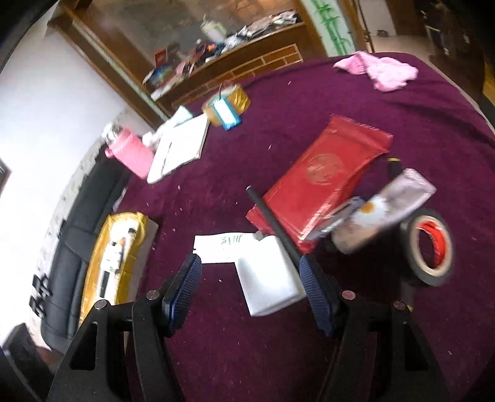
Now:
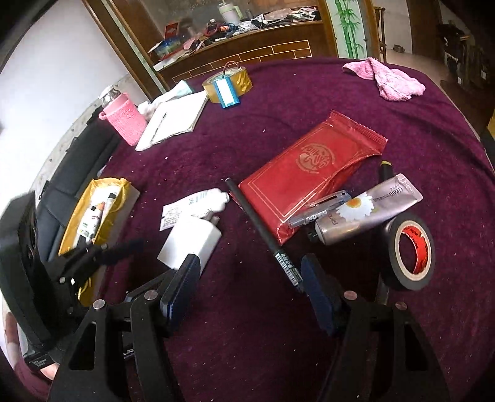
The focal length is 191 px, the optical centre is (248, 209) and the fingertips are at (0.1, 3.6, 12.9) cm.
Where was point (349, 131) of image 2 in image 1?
[353, 134]
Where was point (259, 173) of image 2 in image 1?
[271, 193]
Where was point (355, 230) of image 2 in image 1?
[373, 235]
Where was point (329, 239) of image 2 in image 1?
[348, 248]
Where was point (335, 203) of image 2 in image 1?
[350, 211]
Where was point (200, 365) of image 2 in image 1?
[236, 383]
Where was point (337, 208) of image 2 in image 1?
[351, 216]
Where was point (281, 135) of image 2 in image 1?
[287, 149]
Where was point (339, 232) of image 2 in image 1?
[357, 239]
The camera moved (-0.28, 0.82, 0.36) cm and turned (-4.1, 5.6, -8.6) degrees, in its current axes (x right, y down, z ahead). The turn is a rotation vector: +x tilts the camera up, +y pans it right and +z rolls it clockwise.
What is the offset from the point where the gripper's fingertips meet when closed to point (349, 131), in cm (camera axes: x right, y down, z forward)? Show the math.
Same point in image 1: (353, 134)
Lens distortion: too large to triangulate
Estimated depth ≈ 18.6 cm
Right of the camera ≈ 11.8 cm
Down from the camera ≈ -9.0 cm
From the fingertips = (right, down, depth) - fingertips = (11.8, -9.0, 18.6) - (0.1, 3.6, 12.9) = (11.7, -12.6, 5.7) cm
If I closed now, would that point be between the fingertips? no
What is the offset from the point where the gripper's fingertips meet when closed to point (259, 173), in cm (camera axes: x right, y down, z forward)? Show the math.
Same point in image 1: (271, 193)
Lens distortion: small
With the camera's turn undone = (271, 193) rotated by (4.1, -5.6, 8.6) degrees = (256, 182)
Shift in y = 182 - 173 = 9 px, too small to triangulate
Estimated depth ≈ 19.3 cm
Right of the camera = (x - centre x) × depth / focal length = (259 - 248) × 19.3 / 191 = 1.1 cm
Down from the camera = (y - centre y) × depth / focal length = (173 - 209) × 19.3 / 191 = -3.6 cm
From the fingertips = (right, down, depth) - fingertips = (1.1, -3.6, 19.3) - (0.1, 3.6, 12.9) = (1.0, -7.2, 6.4) cm
If I closed now, would that point be between the fingertips? no
